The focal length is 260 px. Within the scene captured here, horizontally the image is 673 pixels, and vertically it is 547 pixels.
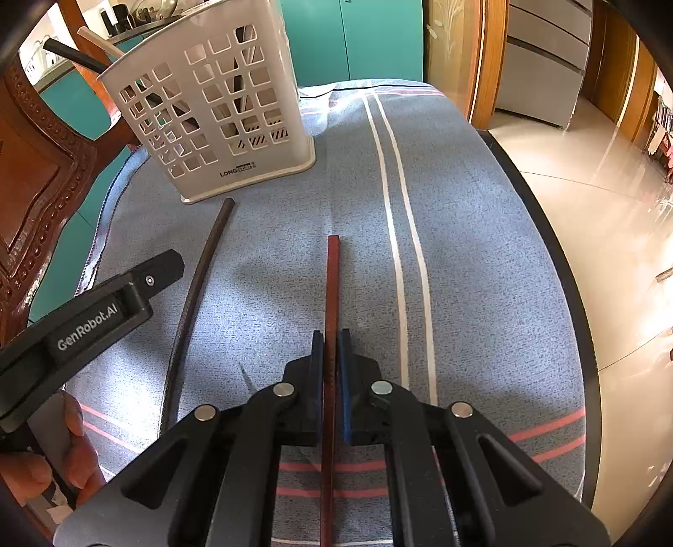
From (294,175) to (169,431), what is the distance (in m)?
0.19

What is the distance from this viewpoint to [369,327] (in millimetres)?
127

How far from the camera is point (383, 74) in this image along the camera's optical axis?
1109 mm

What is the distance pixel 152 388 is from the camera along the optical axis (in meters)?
0.12

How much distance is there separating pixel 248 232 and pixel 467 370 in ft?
0.53

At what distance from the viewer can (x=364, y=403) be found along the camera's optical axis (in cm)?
7.6

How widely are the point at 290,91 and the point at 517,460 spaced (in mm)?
221

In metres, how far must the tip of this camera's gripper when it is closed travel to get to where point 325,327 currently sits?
0.01

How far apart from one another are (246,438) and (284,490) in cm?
6.6

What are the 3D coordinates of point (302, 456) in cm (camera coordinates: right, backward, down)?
(-1.4, -9.8, 8.4)

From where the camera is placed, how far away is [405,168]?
0.18m

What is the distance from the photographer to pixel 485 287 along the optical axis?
0.12 metres

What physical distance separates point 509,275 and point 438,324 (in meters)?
0.05

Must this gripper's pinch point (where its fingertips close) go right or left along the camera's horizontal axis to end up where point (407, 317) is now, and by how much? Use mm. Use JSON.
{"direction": "right", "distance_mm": 37}

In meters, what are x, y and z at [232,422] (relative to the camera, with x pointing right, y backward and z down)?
(-0.031, -0.068, 0.047)

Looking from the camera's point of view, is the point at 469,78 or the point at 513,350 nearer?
the point at 513,350

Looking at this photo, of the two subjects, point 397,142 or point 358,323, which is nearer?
point 358,323

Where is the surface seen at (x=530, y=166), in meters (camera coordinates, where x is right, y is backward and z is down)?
(0.869, -0.819, -0.472)

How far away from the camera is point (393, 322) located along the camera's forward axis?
0.13 m

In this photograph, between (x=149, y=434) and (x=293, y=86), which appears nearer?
(x=149, y=434)

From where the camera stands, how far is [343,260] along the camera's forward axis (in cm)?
15.0

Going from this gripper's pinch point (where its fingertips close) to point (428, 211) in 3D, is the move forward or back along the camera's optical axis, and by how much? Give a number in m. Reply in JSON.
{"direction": "forward", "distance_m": 0.026}

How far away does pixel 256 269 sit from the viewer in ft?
0.52

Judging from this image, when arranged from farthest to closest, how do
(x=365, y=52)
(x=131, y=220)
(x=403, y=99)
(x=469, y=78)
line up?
1. (x=365, y=52)
2. (x=469, y=78)
3. (x=403, y=99)
4. (x=131, y=220)

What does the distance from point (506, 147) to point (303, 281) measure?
125.9 cm

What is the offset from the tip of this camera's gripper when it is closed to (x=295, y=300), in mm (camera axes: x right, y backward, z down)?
(-22, -13, -22)

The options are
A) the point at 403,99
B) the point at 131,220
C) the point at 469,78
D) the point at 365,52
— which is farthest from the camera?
the point at 365,52
